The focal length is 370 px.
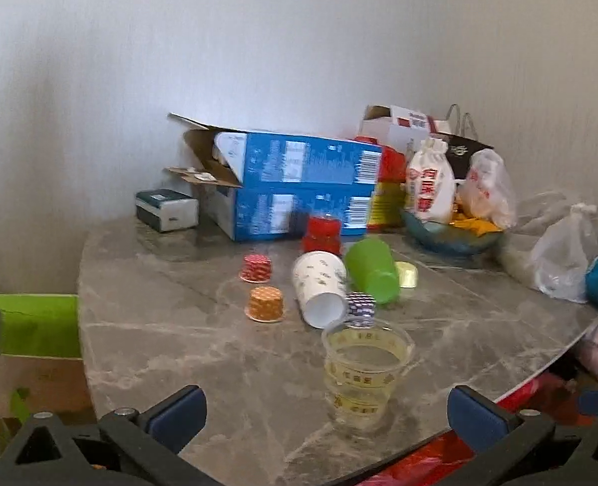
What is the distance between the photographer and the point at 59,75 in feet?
2.057

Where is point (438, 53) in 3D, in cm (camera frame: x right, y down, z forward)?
(46.3, -67.6, 111.8)

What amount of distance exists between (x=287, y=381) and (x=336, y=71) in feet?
2.908

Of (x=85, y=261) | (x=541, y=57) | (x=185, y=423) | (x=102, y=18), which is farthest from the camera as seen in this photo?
(x=541, y=57)

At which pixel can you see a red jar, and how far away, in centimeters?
(322, 234), 64.3 centimeters

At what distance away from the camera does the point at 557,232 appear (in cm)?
66.7

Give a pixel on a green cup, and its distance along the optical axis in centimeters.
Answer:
(372, 271), 49.3 centimeters

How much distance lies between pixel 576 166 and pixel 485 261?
1.556 feet

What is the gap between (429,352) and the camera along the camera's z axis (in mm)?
404

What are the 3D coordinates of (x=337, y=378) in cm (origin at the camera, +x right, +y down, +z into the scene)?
(2.9, 10.3, 27.3)

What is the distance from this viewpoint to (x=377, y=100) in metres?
1.070

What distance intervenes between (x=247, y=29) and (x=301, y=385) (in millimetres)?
827

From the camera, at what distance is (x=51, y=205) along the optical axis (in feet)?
2.329

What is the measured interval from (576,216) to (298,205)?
2.070 feet

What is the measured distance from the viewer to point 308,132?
998 millimetres

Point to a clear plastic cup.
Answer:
(366, 372)

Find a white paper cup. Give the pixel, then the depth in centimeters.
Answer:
[319, 289], 42.2 centimeters

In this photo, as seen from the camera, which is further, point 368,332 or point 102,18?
point 102,18

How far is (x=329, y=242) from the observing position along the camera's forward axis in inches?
25.62

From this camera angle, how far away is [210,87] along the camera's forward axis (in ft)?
2.692

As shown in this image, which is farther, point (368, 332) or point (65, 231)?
point (65, 231)
